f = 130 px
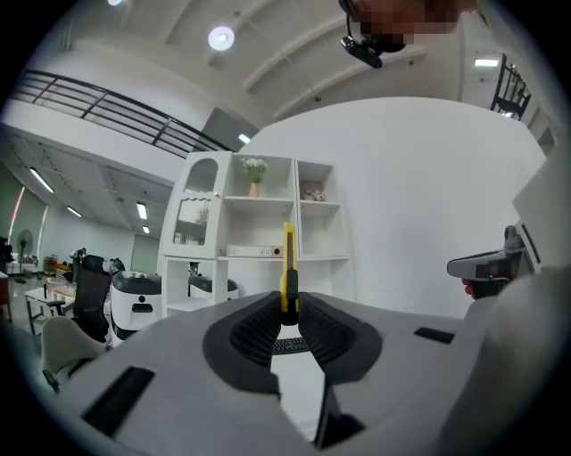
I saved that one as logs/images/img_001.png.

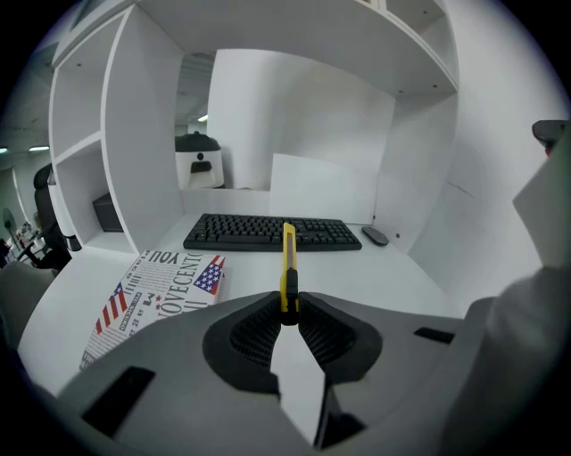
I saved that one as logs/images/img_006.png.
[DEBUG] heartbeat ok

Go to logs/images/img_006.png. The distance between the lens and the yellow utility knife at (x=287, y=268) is 0.117 meters.
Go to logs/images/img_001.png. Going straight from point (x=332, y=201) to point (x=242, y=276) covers 1.395 meters.
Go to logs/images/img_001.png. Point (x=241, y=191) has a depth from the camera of 0.901 meters.
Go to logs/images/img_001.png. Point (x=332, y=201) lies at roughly 0.881 meters from the camera.
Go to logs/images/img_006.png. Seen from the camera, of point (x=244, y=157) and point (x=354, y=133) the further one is point (x=244, y=157).
